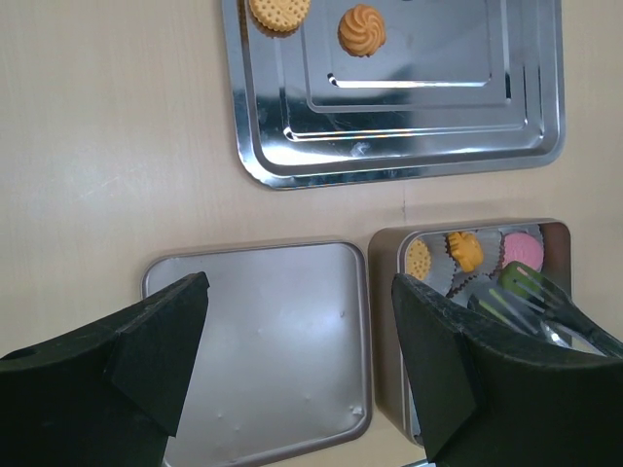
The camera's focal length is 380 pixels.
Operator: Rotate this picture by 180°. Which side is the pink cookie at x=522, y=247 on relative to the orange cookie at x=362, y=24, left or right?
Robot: left
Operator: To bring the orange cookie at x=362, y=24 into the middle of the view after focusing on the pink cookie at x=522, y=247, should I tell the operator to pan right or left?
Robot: left
